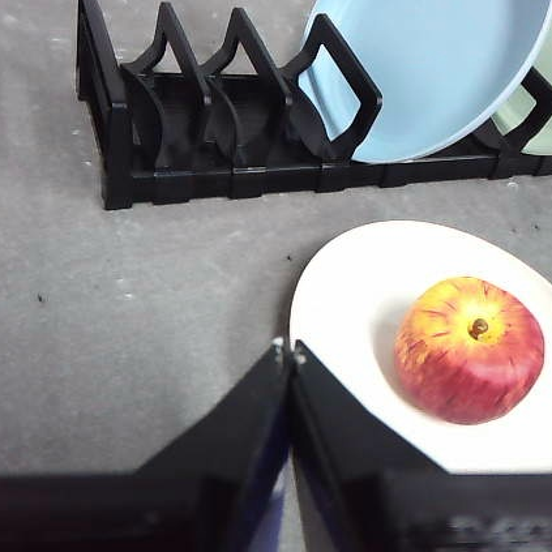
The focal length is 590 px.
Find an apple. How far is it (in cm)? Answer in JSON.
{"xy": [469, 342], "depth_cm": 28.9}
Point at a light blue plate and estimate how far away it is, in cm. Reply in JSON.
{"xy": [443, 7], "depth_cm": 42.5}
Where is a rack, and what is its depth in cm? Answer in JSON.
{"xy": [199, 131], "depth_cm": 35.6}
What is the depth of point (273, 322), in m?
0.342
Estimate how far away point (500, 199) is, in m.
0.484
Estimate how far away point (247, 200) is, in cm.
40.3
